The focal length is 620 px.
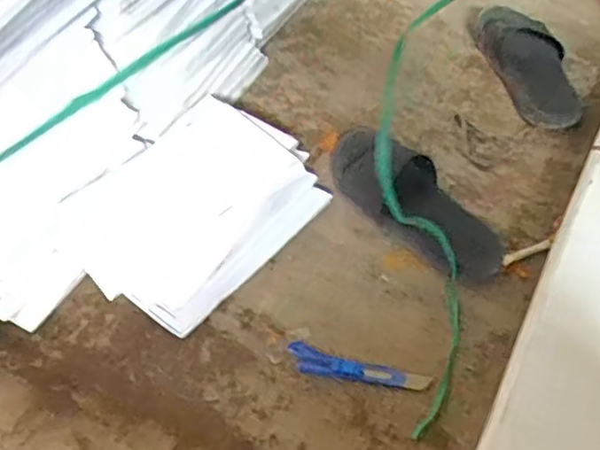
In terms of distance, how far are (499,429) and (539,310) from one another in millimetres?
152

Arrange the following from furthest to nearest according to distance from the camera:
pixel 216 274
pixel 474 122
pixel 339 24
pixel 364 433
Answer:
1. pixel 339 24
2. pixel 474 122
3. pixel 216 274
4. pixel 364 433

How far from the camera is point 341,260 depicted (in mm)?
791

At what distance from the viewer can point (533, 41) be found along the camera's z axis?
102.8cm

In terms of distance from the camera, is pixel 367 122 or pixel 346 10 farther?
pixel 346 10

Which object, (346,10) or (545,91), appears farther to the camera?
(346,10)

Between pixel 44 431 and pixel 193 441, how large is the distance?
0.159 m

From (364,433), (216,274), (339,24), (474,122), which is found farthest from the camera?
(339,24)

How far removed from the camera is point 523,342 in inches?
27.42

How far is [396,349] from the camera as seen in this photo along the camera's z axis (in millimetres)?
704

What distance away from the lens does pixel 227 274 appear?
28.58 inches

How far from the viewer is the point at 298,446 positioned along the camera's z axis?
645 millimetres

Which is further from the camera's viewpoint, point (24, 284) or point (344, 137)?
point (344, 137)

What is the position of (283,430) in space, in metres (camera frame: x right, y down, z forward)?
(-0.018, 0.218, 0.655)

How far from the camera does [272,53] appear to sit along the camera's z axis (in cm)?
101.2

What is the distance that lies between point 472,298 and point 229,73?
1.632 feet

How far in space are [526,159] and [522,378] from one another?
367 millimetres

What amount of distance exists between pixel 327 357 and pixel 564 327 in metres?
0.270

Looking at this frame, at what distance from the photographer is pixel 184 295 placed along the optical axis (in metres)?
0.699

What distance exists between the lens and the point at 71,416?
2.165 ft

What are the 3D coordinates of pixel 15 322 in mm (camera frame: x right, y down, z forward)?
(-328, 113, 710)

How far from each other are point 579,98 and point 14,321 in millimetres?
873

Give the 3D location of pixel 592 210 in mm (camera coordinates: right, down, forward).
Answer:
(361, -18, 760)
